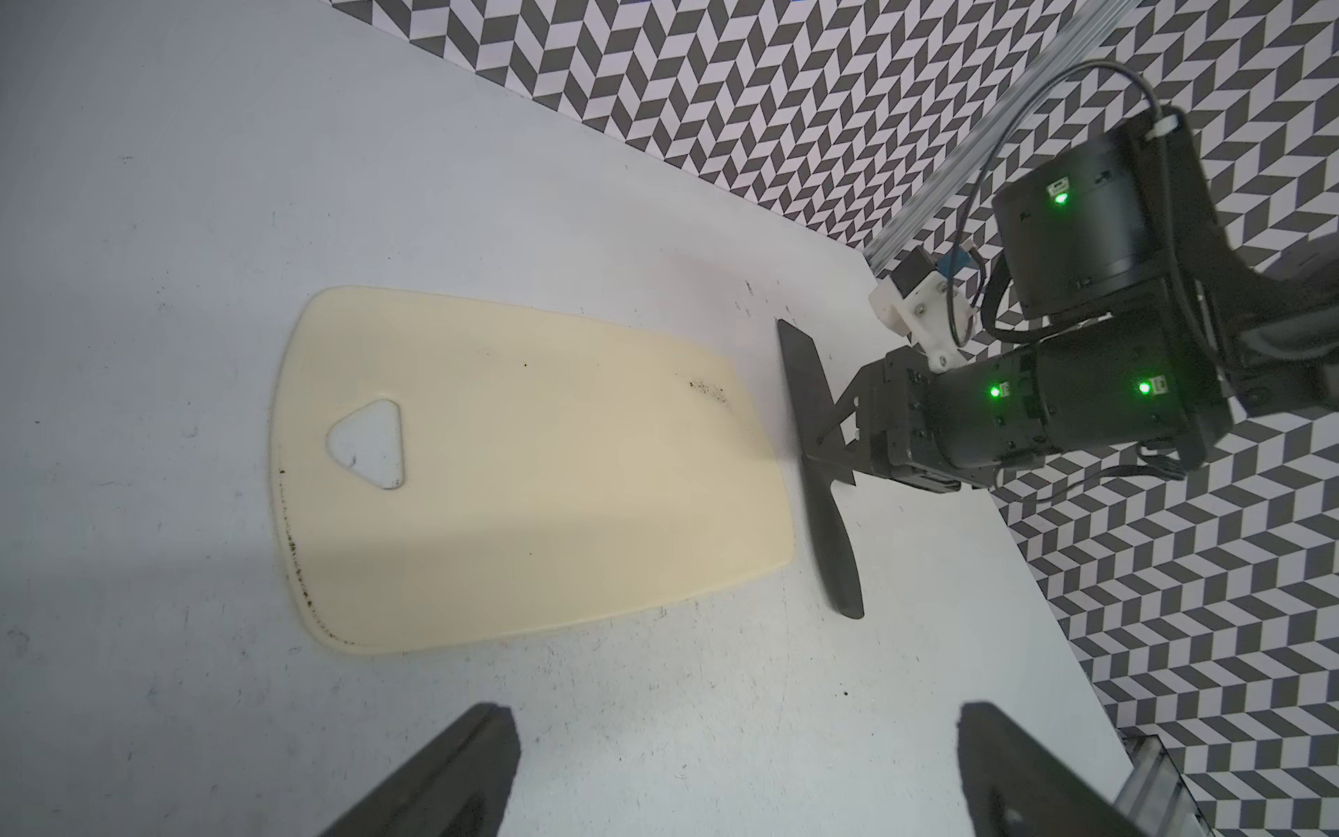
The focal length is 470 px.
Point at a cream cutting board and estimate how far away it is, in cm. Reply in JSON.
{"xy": [521, 463], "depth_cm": 27.2}
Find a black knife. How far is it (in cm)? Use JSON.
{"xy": [837, 559], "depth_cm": 38.0}
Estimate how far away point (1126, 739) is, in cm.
56.9
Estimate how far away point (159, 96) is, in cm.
26.3
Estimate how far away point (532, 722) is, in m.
0.21
